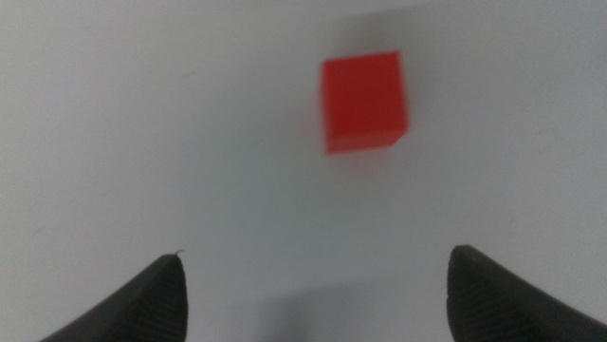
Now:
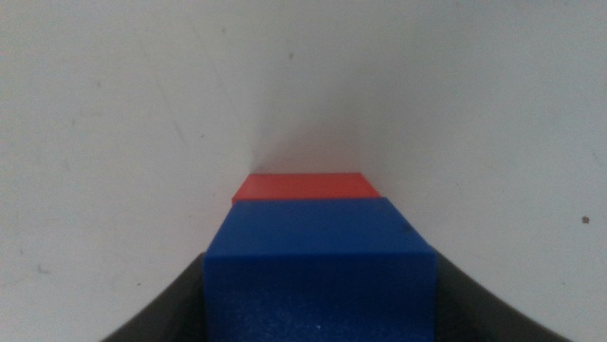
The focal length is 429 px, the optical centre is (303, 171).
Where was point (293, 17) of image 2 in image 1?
[501, 190]
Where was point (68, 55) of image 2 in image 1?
[383, 236]
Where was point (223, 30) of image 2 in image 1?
[466, 205]
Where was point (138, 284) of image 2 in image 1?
out of view
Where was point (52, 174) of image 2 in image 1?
[384, 311]
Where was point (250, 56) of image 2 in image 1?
[485, 217]
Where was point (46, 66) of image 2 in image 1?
[372, 245]
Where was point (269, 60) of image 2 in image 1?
[496, 217]
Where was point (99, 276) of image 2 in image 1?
out of view
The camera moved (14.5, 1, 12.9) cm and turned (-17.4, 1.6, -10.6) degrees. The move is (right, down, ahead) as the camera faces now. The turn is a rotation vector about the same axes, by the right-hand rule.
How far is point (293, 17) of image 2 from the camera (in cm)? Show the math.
Same point in image 1: (501, 190)
Lens distortion: small
Without the rotation = (501, 190) rotated by (17.4, -1.6, 10.6) degrees = (496, 95)
Shift in x = 496 − 293 = 203 px
Pixels from centre = 496 − 303 = 193 px
Depth = (focal length × move right − pixels from centre × move ahead) / shift = (429 × 14.5 − 193 × 12.9) / 203 = (6220.5 − 2489.7) / 203 = 3730.8 / 203 = 18.4 cm
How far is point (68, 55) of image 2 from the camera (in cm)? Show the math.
Same point in image 1: (383, 236)
Lens distortion: small
Without the rotation = (383, 236) rotated by (17.4, -1.6, 10.6) degrees = (369, 118)
Shift in x = 369 − 68 = 301 px
Pixels from centre = 369 − 303 = 66 px
Depth = (focal length × move right − pixels from centre × move ahead) / shift = (429 × 14.5 − 66 × 12.9) / 301 = (6220.5 − 851.4) / 301 = 5369.1 / 301 = 17.8 cm
